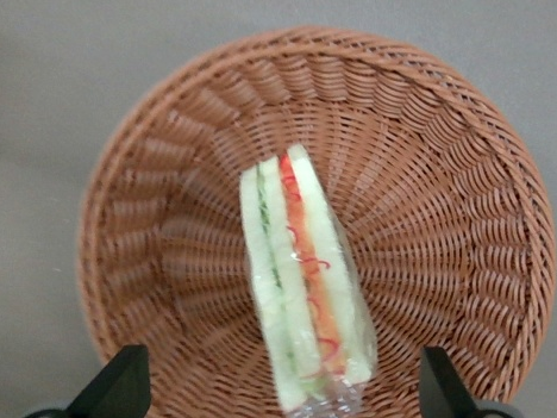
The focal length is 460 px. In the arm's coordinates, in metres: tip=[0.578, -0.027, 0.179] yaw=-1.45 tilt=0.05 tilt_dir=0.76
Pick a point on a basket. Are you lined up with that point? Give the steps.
Basket: pixel (436, 193)
Going straight down, the gripper lands at: (301, 294)
Error right in the picture ≈ 0.086 m
Error up in the picture ≈ 0.041 m
Picture right, in the arm's axes = (cos(yaw), sin(yaw)) = (cos(-1.45), sin(-1.45)) = (0.121, -0.993)
Picture up, in the arm's axes = (-sin(yaw), cos(yaw)) = (0.993, 0.121)
Move = error right × picture right + error up × picture up = 0.086 × (0.121, -0.993) + 0.041 × (0.993, 0.121) = (0.051, -0.080) m
New position = tip + move = (0.578, -0.027) + (0.051, -0.080) = (0.629, -0.107) m
Length of the move = √(0.051² + (-0.080)²) = 0.095 m
Lined up (within 0.02 m)? 0.095 ≥ 0.02, so no
